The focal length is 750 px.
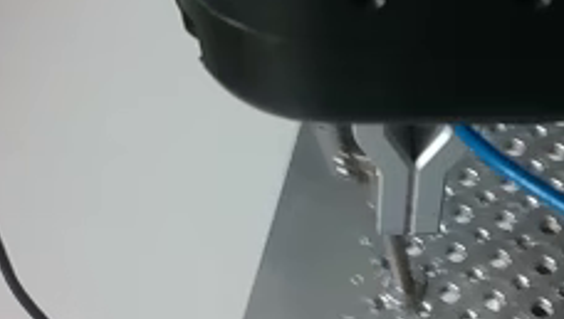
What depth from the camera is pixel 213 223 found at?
383 millimetres

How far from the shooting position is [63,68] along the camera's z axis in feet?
1.527

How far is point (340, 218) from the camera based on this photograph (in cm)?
36.5

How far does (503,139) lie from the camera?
1.201 ft

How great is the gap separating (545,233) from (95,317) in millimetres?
219

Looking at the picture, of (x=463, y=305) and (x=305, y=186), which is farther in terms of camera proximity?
(x=305, y=186)

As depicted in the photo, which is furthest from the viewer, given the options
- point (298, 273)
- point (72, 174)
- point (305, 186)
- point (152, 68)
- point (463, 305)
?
point (152, 68)

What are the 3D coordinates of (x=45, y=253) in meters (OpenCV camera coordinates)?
(-0.120, 0.048, 0.398)

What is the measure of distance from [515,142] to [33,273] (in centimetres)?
25.1

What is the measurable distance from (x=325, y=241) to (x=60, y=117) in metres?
0.180

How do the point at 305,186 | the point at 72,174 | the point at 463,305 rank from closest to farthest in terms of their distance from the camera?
the point at 463,305 → the point at 305,186 → the point at 72,174

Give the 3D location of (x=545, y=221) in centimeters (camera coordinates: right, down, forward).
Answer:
(12.2, 2.9, 34.0)

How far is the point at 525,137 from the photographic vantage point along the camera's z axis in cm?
36.3

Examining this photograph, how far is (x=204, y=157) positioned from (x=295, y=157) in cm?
5.1

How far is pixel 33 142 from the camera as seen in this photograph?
0.439m

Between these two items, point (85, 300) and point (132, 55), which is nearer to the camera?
point (85, 300)

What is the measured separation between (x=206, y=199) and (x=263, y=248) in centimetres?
4.4

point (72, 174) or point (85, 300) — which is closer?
point (85, 300)

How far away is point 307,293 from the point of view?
34.9 cm

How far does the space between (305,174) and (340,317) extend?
79 mm

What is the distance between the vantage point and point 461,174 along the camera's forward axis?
1.186 feet

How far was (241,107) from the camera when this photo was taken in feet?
1.371

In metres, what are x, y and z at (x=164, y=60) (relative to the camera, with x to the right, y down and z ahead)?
(-0.068, -0.058, 0.451)
